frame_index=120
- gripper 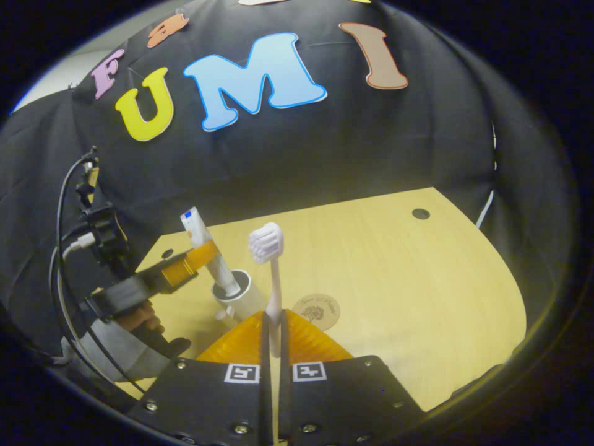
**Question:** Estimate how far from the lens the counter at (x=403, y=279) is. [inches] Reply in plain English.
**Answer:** I'd say 14.0 inches.

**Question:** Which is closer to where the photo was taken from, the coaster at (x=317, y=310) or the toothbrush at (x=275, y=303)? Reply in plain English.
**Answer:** The toothbrush is in front.

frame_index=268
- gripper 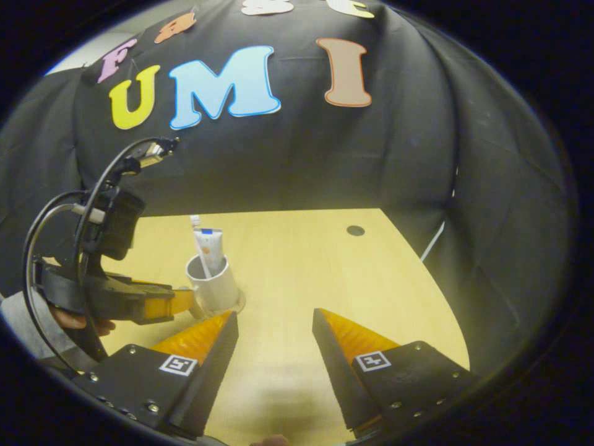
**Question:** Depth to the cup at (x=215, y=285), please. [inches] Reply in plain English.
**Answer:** Around 11.1 inches.

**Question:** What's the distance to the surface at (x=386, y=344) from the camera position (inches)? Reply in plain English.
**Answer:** Estimated at 3.4 inches.

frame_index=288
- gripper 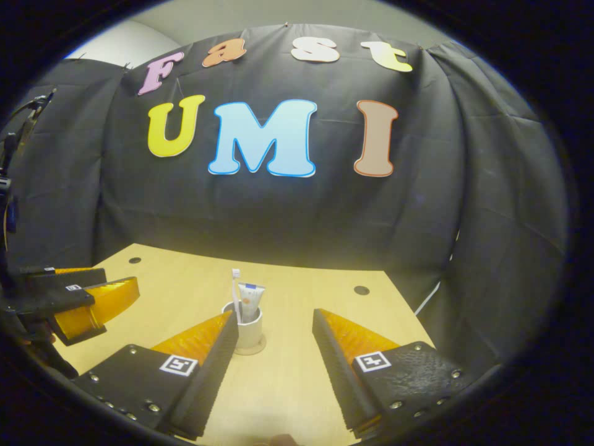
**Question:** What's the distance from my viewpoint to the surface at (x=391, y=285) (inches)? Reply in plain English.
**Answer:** Around 24.5 inches.

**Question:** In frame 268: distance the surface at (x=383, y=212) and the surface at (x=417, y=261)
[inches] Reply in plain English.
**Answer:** Somewhere around 11.4 inches.

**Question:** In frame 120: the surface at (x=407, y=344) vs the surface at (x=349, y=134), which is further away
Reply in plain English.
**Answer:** The surface at (x=349, y=134) is farther.

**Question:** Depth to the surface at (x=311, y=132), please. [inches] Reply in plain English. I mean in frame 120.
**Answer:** Depth: 19.7 inches.

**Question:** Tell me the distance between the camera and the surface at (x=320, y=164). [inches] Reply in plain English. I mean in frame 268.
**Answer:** Looks like 23.3 inches.

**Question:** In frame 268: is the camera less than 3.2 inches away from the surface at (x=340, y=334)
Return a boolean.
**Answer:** false

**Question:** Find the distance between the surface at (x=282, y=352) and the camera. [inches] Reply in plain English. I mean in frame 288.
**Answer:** Maybe 13.3 inches.

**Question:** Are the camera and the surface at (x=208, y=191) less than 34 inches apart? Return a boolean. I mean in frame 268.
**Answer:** true

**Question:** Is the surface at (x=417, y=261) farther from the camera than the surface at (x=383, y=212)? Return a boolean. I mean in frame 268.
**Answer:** false

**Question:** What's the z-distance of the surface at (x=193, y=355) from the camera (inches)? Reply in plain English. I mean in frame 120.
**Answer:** That's 10.7 inches.

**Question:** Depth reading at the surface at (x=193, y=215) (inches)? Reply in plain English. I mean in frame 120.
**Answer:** About 9.9 inches from the camera.

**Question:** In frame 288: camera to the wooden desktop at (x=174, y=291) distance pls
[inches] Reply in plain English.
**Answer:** About 18.6 inches.

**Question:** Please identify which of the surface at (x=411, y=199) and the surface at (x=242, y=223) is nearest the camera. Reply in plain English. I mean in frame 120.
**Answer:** Pretty sure it's the surface at (x=411, y=199).

